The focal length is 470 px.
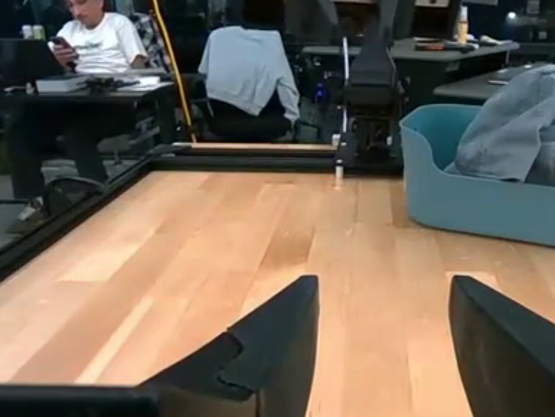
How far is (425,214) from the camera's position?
0.536m

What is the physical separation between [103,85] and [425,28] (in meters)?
1.976

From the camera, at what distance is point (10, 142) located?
2726mm

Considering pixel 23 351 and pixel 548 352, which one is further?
pixel 23 351

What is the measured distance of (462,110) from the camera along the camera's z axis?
62.1 centimetres

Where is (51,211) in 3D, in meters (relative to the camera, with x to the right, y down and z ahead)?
(-0.298, 0.004, 0.671)

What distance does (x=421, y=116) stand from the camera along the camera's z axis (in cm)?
61.6

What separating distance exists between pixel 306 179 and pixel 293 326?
0.662 m

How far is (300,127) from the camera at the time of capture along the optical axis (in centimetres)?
327.1

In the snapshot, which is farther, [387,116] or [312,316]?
[387,116]

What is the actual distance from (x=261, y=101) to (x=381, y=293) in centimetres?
276.8

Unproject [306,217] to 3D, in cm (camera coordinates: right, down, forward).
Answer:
(3.9, 1.1, 59.6)

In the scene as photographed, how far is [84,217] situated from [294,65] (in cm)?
284.2

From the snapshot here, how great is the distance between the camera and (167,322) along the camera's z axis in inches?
15.94

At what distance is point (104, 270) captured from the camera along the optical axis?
0.494m

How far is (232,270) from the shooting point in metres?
0.483

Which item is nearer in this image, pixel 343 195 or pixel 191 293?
pixel 191 293

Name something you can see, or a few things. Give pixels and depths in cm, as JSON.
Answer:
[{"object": "blue bin", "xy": [528, 201], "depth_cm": 46.2}]
